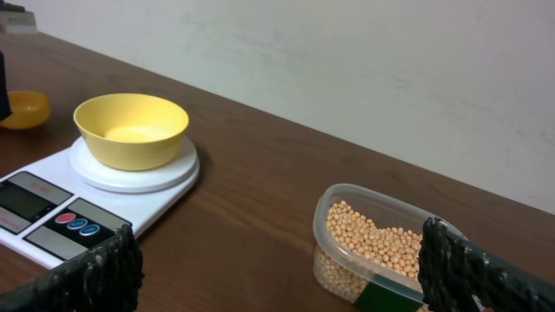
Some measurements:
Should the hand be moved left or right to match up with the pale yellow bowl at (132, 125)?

I'm going with left.

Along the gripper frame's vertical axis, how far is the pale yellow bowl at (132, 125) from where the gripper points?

Go 1.7 inches down.

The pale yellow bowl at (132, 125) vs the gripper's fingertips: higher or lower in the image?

In the image, the pale yellow bowl at (132, 125) appears higher than the gripper's fingertips.

